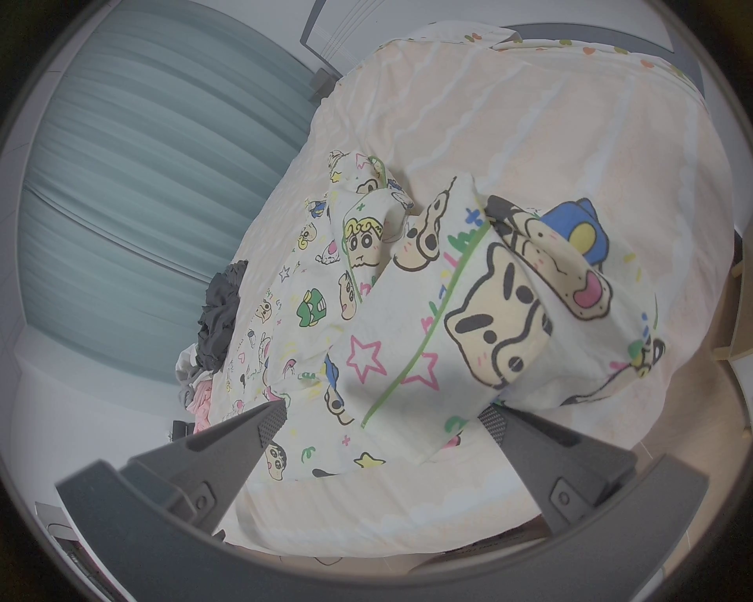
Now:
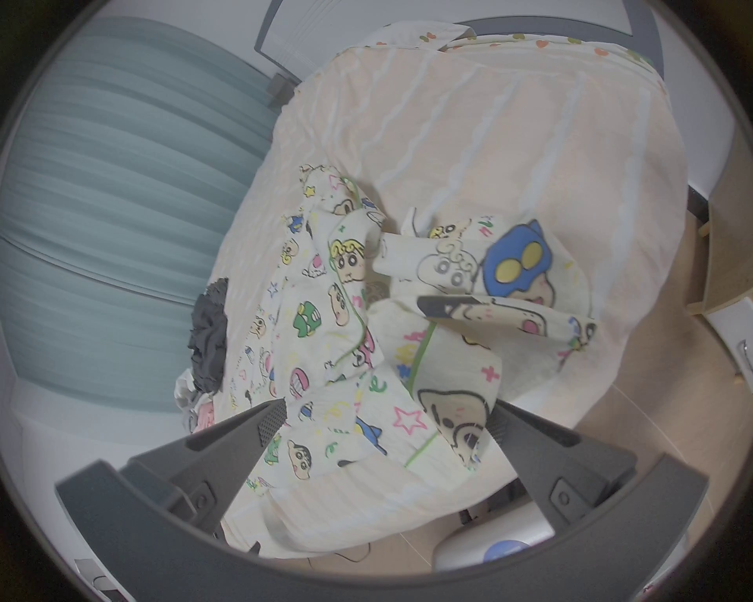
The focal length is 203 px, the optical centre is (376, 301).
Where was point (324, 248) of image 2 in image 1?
[339, 229]
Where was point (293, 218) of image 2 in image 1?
[316, 203]
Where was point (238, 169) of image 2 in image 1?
[273, 157]
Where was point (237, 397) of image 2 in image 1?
[233, 379]
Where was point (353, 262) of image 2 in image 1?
[367, 243]
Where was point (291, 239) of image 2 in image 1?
[311, 223]
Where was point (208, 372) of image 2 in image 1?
[210, 349]
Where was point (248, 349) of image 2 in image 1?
[251, 333]
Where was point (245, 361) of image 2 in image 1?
[246, 344]
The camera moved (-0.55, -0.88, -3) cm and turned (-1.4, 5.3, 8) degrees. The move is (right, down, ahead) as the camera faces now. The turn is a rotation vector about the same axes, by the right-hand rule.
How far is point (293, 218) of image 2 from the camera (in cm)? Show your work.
Same point in image 1: (316, 203)
Lens distortion: too large to triangulate
Depth ≈ 32.2 cm
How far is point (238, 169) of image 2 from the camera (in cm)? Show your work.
Same point in image 1: (273, 157)
Lens distortion: too large to triangulate
Depth ≈ 107.5 cm
